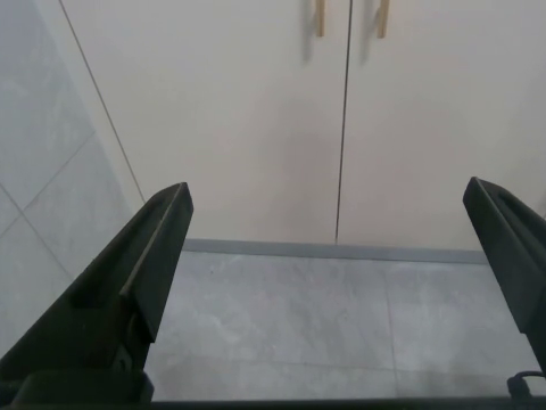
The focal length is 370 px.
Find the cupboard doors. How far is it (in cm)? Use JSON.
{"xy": [337, 125], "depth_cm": 59.5}
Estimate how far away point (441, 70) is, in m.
0.520
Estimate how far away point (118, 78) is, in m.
0.556
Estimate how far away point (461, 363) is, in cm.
74.1
